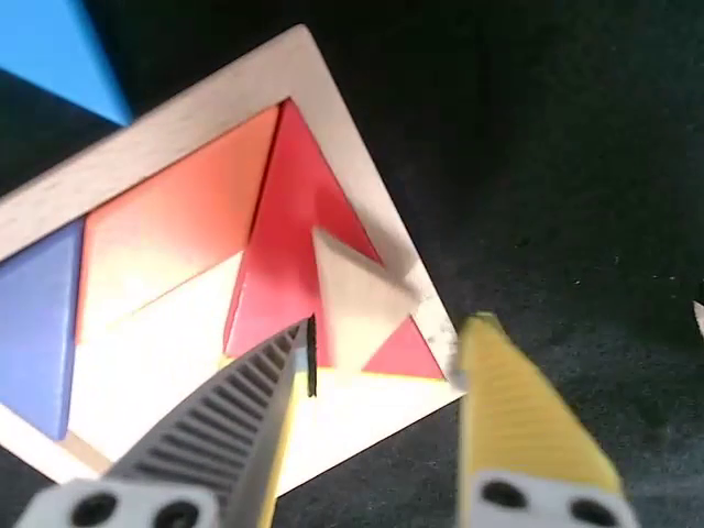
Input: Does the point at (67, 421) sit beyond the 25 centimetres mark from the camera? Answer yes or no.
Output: no
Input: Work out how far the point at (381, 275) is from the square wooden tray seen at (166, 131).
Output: The straight-line distance between the point at (381, 275) and the square wooden tray seen at (166, 131) is 6.4 centimetres.
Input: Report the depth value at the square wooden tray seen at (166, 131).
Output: The distance between the camera and the square wooden tray seen at (166, 131) comes out to 10.8 centimetres.
